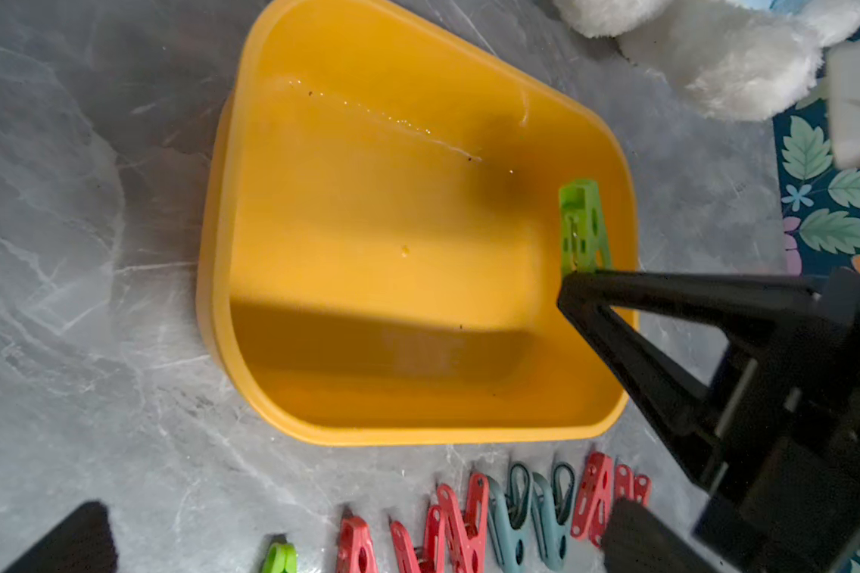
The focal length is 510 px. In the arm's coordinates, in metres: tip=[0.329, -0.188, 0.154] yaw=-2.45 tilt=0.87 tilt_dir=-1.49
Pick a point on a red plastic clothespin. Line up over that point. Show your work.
Red plastic clothespin: pixel (420, 568)
Spot straight below the gripper: (175, 429)
Offset right in the picture ≈ 0.129 m
Offset up in the picture ≈ -0.075 m
Picture right, in the arm's axes = (cos(yaw), sin(yaw)) = (cos(-2.45), sin(-2.45)) = (-0.770, -0.638)
Picture up, in the arm's axes = (-sin(yaw), cos(yaw)) = (0.638, -0.770)
Move = offset right · picture right + offset up · picture up = 0.129 · (-0.770, -0.638) + (-0.075) · (0.638, -0.770) = (-0.147, -0.025) m
Target = tip + move = (0.329, -0.188) + (-0.147, -0.025) = (0.182, -0.213) m
Length of the move = √((-0.147)² + (-0.025)²) = 0.149 m
Already lined up (within 0.02 m)? 0.149 ≥ 0.02, so no
